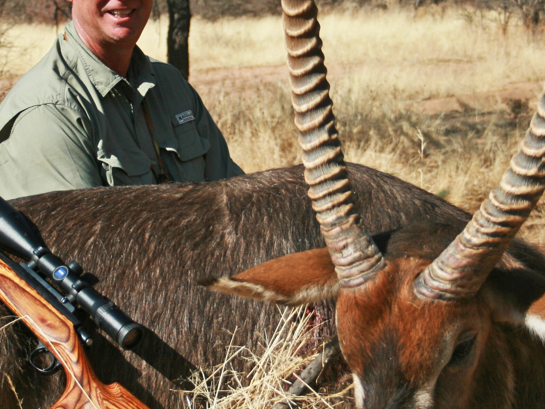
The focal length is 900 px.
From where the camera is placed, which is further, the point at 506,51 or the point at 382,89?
the point at 506,51

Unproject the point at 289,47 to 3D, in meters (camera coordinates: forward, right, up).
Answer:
(2.60, 0.05, 0.46)

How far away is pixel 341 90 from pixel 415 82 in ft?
9.85

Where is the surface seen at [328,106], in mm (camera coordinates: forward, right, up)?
(2760, 170, 299)

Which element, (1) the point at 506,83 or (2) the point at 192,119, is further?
(1) the point at 506,83

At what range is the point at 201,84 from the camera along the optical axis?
17.4 m

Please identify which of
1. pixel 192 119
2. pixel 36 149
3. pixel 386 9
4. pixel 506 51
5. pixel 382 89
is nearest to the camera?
pixel 36 149

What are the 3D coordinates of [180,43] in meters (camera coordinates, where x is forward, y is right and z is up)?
(10.82, -1.11, 1.95)

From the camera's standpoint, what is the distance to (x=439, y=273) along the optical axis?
107 inches

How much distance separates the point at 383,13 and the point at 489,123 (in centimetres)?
2195

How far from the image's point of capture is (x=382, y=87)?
1474 centimetres

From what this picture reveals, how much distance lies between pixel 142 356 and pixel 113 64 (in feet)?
6.39

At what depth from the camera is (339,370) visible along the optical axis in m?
3.38

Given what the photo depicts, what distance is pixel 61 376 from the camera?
10.9ft

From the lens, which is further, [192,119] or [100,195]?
[192,119]

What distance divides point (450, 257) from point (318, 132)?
21.2 inches

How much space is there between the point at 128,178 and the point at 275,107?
282 inches

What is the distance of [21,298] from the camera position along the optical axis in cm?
314

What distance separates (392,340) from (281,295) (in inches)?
15.9

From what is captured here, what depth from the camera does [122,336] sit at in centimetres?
299

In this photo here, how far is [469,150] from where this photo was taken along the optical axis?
32.3ft

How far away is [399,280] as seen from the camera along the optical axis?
9.31 ft

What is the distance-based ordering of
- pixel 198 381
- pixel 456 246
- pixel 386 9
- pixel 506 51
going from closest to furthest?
pixel 456 246 < pixel 198 381 < pixel 506 51 < pixel 386 9
